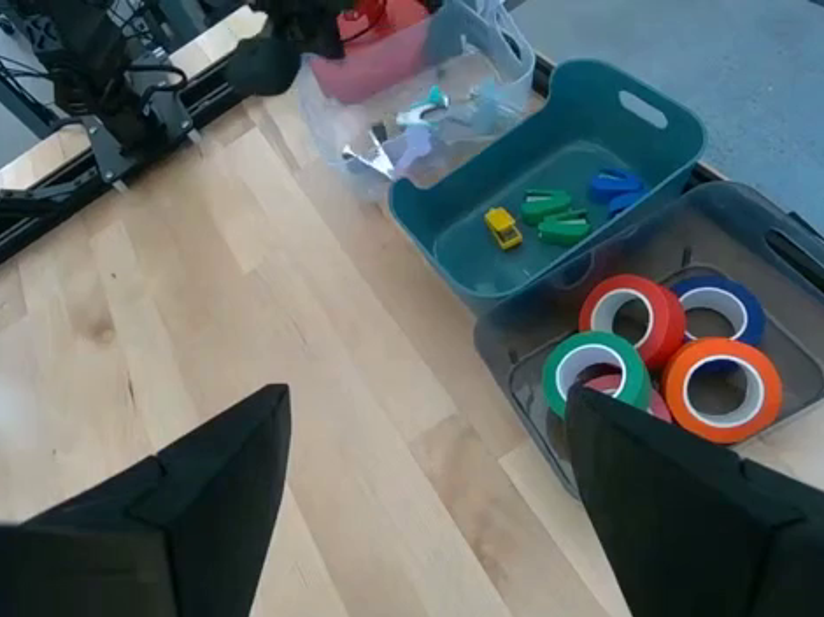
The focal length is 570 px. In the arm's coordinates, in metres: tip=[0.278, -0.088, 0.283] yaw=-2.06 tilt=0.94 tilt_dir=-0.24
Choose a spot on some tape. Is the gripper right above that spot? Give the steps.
Tape: at (726, 428)
Where the gripper would land: (555, 578)
Offset right in the picture ≈ 0.110 m
Offset up in the picture ≈ 0.071 m
Picture right, in the arm's axes = (cos(yaw), sin(yaw)) = (cos(-2.06), sin(-2.06)) = (-0.470, -0.883)
Picture up, in the arm's axes = (-sin(yaw), cos(yaw)) = (0.883, -0.470)
Move = offset right × picture right + offset up × picture up = 0.110 × (-0.470, -0.883) + 0.071 × (0.883, -0.470) = (0.011, -0.131) m
Target = tip + move = (0.278, -0.088) + (0.011, -0.131) = (0.289, -0.219) m
Distance to move = √(0.011² + (-0.131)²) = 0.131 m
Lined up (within 0.02 m)? 0.131 ≥ 0.02, so no
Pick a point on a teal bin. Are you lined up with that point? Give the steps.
Teal bin: at (610, 123)
Where the gripper would land: (555, 578)
Offset right in the picture ≈ 0.097 m
Offset up in the picture ≈ 0.330 m
Picture right, in the arm's axes = (cos(yaw), sin(yaw)) = (cos(-2.06), sin(-2.06)) = (-0.470, -0.883)
Picture up, in the arm's axes = (-sin(yaw), cos(yaw)) = (0.883, -0.470)
Move = offset right × picture right + offset up × picture up = 0.097 × (-0.470, -0.883) + 0.330 × (0.883, -0.470) = (0.246, -0.241) m
Target = tip + move = (0.278, -0.088) + (0.246, -0.241) = (0.524, -0.329) m
Distance to move = √(0.246² + (-0.241)²) = 0.344 m
Lined up (within 0.02 m)? 0.344 ≥ 0.02, so no
